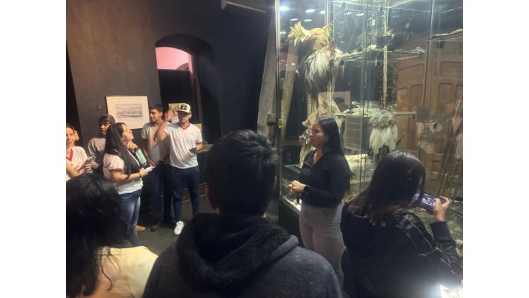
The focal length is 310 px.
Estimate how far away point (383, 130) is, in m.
3.62
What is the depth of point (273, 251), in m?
2.00
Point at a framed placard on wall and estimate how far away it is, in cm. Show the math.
Position in the image: (129, 110)
Edges: (106, 102), (148, 116)
Span in pixels = √((148 - 106)² + (116 - 102)²) = 44 px
True span ≈ 52.9 cm
Distance = focal length × true span / span in pixels = 310 × 52.9 / 44 = 372.7 cm
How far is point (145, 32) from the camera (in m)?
3.37
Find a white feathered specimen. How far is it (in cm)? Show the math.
Position in the image: (382, 134)
Edges: (377, 163), (386, 110)
Span in pixels = √((386 - 377)² + (163 - 110)²) = 54 px
True span ≈ 61.0 cm
Distance = focal length × true span / span in pixels = 310 × 61.0 / 54 = 350.2 cm
